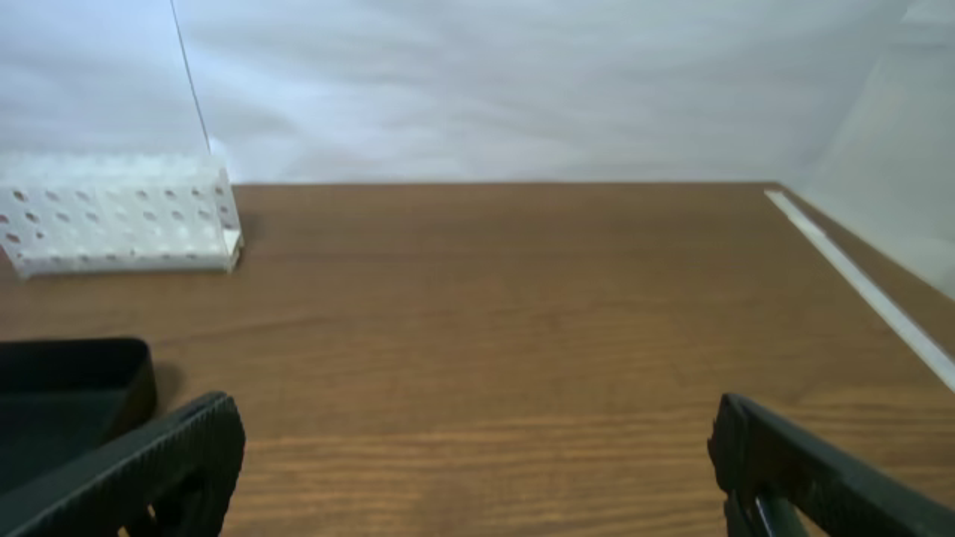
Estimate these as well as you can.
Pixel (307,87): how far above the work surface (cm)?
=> Approx. 12 centimetres.
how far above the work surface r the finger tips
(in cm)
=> Approx. 20 centimetres.
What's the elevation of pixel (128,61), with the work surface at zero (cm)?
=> Approx. 14 centimetres.
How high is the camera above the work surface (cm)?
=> Approx. 28 centimetres.
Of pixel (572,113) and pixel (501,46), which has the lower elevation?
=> Pixel (572,113).
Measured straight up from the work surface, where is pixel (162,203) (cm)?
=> Approx. 7 centimetres.
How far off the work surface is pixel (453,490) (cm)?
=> Approx. 0 centimetres.
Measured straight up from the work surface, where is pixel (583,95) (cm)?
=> Approx. 12 centimetres.
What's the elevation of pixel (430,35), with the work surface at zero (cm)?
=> Approx. 18 centimetres.
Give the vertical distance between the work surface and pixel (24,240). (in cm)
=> Approx. 3 centimetres.
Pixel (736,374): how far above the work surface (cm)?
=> Approx. 0 centimetres.
